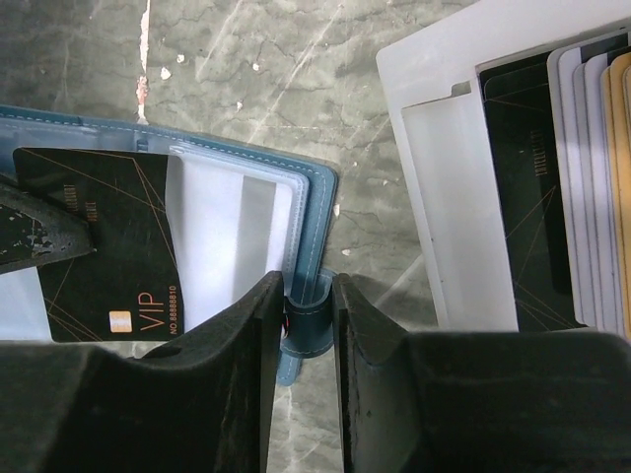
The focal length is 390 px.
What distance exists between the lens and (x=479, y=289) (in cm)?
10.3

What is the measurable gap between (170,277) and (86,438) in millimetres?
134

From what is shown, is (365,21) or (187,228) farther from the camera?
(187,228)

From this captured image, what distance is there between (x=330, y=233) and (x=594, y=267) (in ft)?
0.287

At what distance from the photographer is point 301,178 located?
140 millimetres

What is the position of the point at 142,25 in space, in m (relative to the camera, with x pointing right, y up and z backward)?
(-0.065, 0.075, -0.138)

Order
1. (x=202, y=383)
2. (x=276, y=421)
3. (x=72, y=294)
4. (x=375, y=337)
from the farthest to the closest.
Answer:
1. (x=276, y=421)
2. (x=72, y=294)
3. (x=375, y=337)
4. (x=202, y=383)

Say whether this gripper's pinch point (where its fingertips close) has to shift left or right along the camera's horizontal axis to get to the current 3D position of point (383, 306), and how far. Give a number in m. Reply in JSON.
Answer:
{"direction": "right", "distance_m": 0.028}

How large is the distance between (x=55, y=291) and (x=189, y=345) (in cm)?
11.7

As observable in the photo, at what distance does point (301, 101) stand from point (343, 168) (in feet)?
0.092

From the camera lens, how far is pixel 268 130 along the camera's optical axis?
143 millimetres

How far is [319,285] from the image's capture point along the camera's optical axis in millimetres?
158

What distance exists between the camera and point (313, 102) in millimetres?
136

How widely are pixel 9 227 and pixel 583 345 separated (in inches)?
6.43

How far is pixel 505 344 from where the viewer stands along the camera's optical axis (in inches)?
1.31

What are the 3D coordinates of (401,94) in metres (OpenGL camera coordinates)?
(0.019, 0.034, -0.095)

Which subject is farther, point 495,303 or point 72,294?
point 72,294

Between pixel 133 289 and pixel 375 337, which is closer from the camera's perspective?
pixel 375 337

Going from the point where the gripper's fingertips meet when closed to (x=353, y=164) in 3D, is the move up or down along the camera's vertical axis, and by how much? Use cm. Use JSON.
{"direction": "up", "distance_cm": 4.2}

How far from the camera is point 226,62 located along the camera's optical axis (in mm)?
137

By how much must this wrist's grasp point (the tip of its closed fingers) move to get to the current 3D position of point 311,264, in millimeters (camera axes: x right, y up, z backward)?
(-2, 5, -4)

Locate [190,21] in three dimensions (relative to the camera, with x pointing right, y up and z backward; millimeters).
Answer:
(-46, 74, -134)

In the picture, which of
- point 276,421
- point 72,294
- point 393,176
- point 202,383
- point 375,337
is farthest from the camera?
point 276,421

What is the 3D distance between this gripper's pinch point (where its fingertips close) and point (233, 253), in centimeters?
3.3

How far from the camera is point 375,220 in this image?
0.480 ft

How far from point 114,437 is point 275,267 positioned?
11.4 centimetres

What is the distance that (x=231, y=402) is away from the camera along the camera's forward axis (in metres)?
0.069
